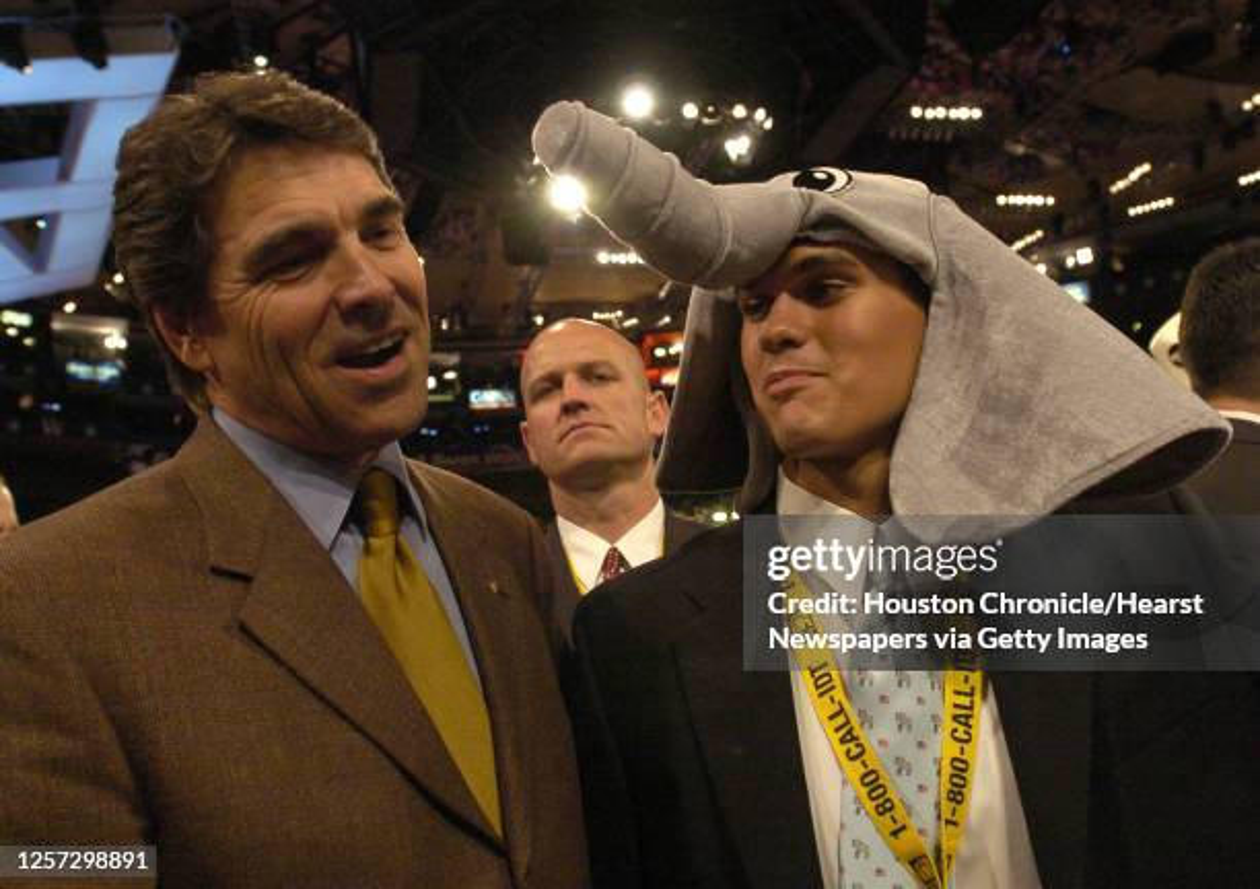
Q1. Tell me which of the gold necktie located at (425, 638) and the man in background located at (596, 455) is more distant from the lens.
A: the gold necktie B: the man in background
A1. B: the man in background

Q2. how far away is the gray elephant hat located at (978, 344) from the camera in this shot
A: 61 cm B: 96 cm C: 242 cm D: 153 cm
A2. B: 96 cm

